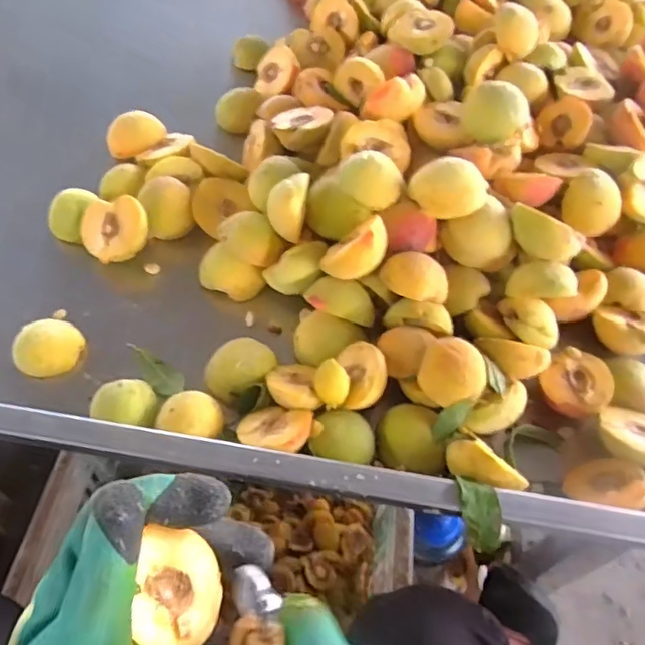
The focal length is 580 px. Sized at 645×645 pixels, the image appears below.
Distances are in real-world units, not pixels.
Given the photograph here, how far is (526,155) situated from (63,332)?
497 mm

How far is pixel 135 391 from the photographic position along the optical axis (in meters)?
0.472

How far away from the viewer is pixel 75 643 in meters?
0.220

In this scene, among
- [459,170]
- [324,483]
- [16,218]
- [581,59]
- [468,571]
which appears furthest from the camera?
[468,571]

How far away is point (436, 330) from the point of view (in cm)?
50.3

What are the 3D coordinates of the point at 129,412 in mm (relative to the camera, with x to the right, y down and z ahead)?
(-154, 72, 463)

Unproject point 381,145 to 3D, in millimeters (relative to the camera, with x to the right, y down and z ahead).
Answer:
(58, -176, 575)

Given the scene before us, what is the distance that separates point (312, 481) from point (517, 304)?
254 millimetres

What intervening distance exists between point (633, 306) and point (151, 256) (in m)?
0.477

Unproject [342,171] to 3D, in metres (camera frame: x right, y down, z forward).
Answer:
(0.018, -0.141, 0.540)

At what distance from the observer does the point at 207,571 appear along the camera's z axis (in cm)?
28.0

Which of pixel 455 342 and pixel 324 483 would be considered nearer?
pixel 324 483

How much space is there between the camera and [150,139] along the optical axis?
0.659 m

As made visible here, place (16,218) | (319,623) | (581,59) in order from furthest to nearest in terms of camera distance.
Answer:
(581,59), (16,218), (319,623)

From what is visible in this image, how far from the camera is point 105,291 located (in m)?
0.563

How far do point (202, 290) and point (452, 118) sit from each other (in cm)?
31.8

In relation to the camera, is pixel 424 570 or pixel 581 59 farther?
pixel 424 570

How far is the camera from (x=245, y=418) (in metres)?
0.477

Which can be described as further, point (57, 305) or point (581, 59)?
point (581, 59)

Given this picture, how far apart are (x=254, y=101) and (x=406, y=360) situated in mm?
409

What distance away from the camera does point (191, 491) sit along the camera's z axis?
0.902 feet

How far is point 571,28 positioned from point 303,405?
674mm

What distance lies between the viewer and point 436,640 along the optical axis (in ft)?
1.214
